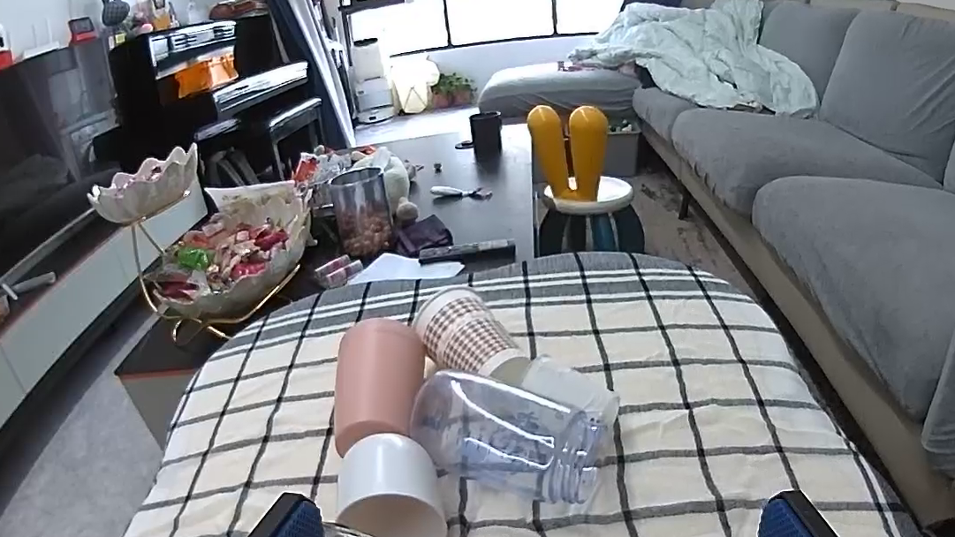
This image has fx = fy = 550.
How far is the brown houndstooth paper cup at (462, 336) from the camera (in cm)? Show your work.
True size ~ 5.9 cm
Edge pixels: (434, 359), (492, 314)
Size in the image = sqrt((492 - 434)**2 + (359 - 314)**2) = 73 px
Depth = focal length * true size / size in the image = 550 * 5.9 / 73 = 44.5 cm
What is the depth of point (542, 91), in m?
2.385
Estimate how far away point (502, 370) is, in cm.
40.4
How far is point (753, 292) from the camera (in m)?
1.467
